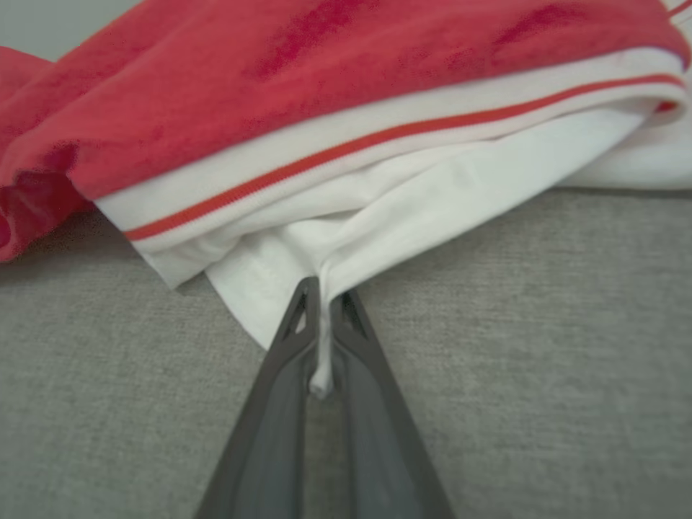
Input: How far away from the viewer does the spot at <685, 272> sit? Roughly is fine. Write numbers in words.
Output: nine centimetres
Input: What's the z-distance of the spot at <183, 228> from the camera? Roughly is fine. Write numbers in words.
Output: ten centimetres
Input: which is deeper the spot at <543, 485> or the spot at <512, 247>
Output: the spot at <512, 247>
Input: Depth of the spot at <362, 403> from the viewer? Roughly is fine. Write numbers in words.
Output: seven centimetres
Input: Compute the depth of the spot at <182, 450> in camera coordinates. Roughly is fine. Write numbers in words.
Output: nine centimetres
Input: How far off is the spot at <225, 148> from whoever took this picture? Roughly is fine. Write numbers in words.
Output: ten centimetres
